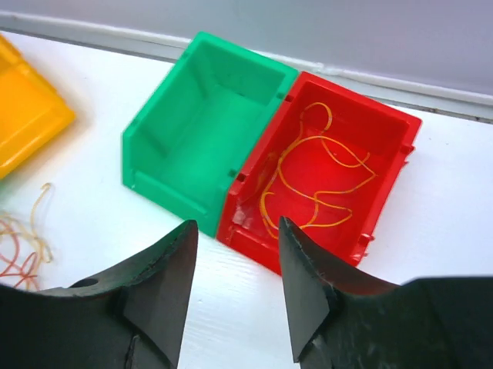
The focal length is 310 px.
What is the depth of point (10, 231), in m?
0.354
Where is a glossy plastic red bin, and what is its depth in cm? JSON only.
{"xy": [370, 134], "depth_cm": 30.3}
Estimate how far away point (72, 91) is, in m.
0.413
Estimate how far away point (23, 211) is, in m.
0.361
